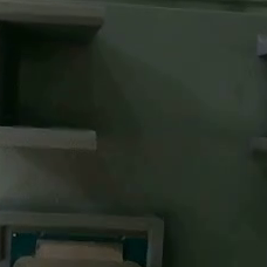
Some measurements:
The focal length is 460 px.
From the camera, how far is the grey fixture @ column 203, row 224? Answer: about 17.3 centimeters
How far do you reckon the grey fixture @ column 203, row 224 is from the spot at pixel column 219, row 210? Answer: about 0.8 centimeters
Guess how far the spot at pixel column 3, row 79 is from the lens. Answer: about 13.7 centimeters
